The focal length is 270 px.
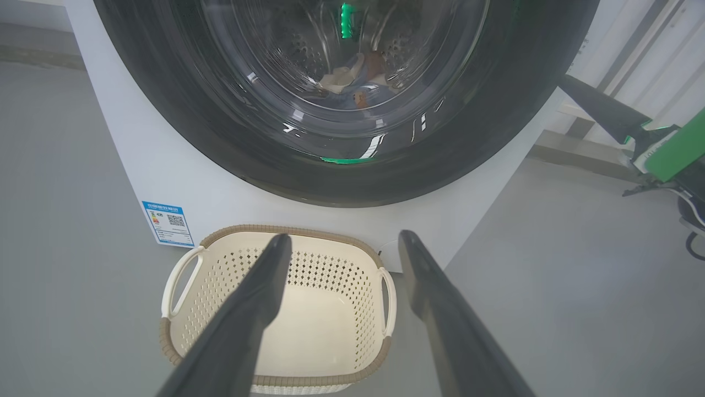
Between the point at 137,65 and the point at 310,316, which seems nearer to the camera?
the point at 137,65

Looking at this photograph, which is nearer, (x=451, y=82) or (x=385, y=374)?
(x=451, y=82)

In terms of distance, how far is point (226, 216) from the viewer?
0.435 m

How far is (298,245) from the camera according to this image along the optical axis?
0.445m

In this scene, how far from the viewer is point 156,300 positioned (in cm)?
43.3

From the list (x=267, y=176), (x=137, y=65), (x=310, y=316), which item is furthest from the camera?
(x=310, y=316)

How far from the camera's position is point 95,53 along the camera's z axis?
10.54 inches

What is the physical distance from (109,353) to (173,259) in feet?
0.540

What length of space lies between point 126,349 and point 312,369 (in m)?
0.275

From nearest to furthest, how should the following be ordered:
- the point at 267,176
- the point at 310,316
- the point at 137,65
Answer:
the point at 137,65 → the point at 267,176 → the point at 310,316

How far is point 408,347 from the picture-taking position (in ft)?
1.528

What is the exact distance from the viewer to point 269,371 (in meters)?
0.391

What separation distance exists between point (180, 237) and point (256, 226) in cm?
14.4

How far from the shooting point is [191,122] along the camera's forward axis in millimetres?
272

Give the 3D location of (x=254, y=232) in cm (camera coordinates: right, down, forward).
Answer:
(-15.8, 6.7, 43.5)

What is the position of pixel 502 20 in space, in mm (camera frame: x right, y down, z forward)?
(136, -156, 240)

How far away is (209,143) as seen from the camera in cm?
29.1

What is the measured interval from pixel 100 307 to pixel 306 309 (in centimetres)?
32.9

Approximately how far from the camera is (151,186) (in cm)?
38.5

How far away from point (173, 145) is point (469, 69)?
0.365m

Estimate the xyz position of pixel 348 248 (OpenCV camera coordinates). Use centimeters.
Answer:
(-0.6, 9.0, 42.8)

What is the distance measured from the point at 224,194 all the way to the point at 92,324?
0.286 metres

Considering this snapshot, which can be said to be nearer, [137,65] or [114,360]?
[137,65]
